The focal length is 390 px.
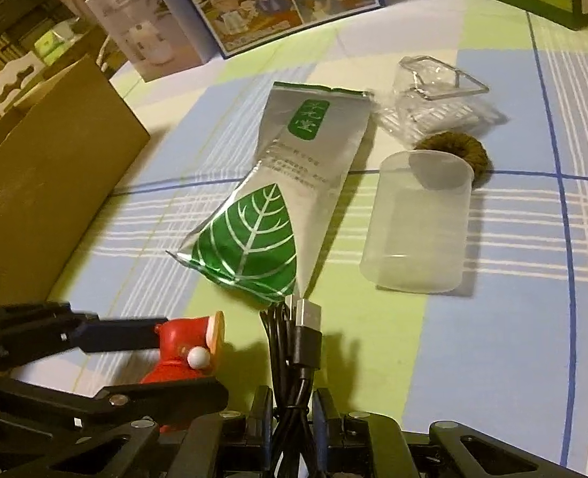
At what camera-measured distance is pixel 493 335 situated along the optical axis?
0.544 ft

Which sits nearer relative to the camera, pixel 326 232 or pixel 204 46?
pixel 326 232

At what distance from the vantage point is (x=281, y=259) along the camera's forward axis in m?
0.219

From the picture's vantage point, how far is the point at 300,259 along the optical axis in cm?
22.1

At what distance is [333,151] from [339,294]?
0.096m

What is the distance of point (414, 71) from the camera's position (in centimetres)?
27.0

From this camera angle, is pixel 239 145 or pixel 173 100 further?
pixel 173 100

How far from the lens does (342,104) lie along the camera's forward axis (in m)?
0.288

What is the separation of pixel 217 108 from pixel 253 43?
14.5 cm

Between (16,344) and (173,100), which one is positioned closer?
(16,344)

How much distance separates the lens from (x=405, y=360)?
0.577 feet

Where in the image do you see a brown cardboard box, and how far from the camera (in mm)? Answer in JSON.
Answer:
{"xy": [24, 198], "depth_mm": 307}

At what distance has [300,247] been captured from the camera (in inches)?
8.79

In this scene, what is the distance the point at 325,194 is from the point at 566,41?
304 millimetres

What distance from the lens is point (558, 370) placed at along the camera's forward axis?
142 millimetres

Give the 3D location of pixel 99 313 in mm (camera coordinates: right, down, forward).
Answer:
(-154, 55, 286)

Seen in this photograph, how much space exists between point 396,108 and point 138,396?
0.845ft

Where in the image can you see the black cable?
(295, 359)

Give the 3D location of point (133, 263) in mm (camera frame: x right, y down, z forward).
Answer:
(-130, 17, 306)
